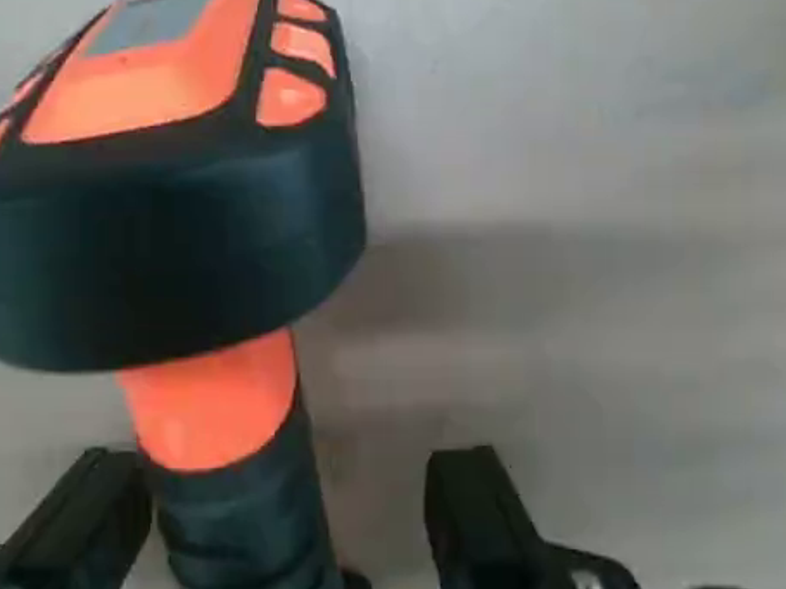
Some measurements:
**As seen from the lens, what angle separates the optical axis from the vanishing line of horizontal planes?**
74 degrees

